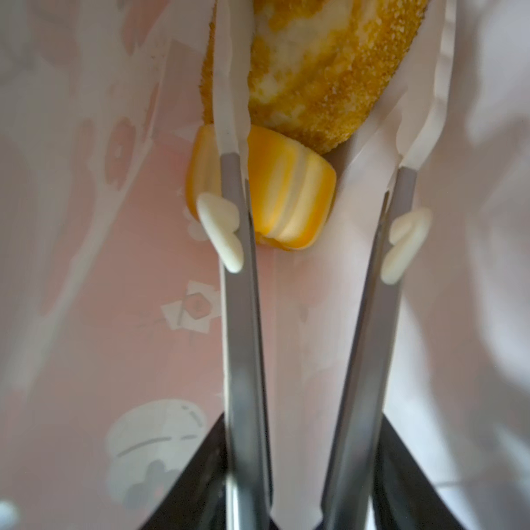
- Needed: the hand-frame displacement taking the fingertips to the fluted bun at (x=288, y=197). [m] Round it. Leave out the unit. Count left and up and forward as positive.
= (0.00, 0.04, 0.10)
- Would moving the gripper 0.05 m in its pointing direction leave it still before the seeded loaf at (x=315, y=69)?
= yep
- Please state the horizontal and vertical adjustment that aligns the gripper's axis with the seeded loaf at (x=315, y=69). [m] Round it. Leave out the unit. Use signs: + is left and up.
= (-0.01, 0.10)
